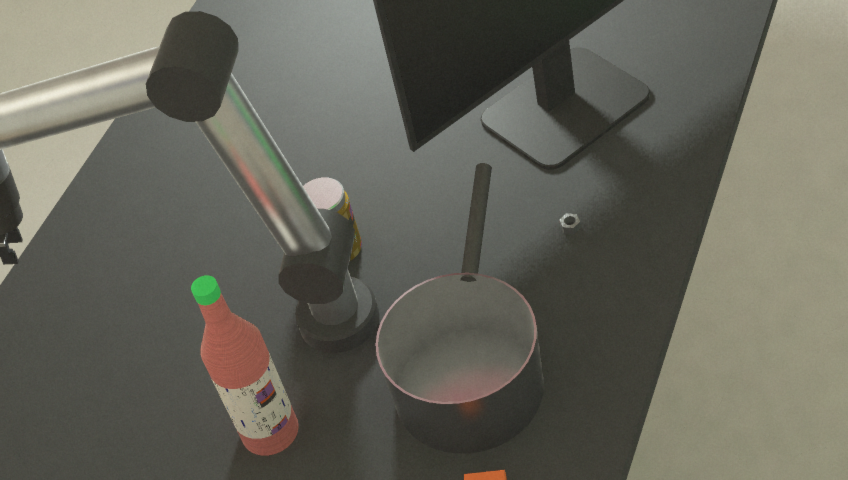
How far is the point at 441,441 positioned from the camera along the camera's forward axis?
1697 mm

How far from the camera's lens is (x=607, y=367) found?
1.76 metres

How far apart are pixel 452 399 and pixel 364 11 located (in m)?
0.82

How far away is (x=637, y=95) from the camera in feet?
6.75

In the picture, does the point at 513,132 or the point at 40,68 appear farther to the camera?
the point at 40,68

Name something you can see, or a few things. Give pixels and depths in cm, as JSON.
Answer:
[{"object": "nut", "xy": [572, 227], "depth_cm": 190.4}, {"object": "monitor", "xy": [493, 51], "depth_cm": 189.0}]

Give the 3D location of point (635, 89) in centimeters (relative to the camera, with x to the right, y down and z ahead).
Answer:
(31.8, -22.6, 206.6)

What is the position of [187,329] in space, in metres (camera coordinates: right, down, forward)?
(-0.330, 0.125, 1.918)

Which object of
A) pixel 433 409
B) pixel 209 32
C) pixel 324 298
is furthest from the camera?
pixel 324 298

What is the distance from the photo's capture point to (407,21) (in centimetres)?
174.7

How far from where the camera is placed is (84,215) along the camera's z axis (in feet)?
6.89

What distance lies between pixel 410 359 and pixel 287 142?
484mm

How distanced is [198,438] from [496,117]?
66.4 centimetres

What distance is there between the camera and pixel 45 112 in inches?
62.96

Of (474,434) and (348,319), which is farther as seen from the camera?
(348,319)

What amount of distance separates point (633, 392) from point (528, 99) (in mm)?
554

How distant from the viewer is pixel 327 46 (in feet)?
7.44

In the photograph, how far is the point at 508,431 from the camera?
169.6cm
